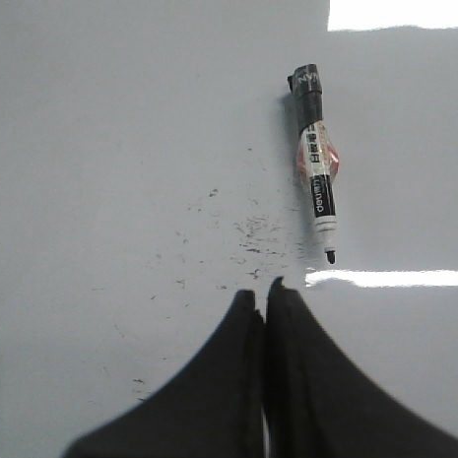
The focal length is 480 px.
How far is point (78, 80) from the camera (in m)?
0.359
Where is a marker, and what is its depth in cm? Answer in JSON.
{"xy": [317, 163], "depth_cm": 32.0}
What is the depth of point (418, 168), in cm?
34.8
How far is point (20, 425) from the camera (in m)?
0.315
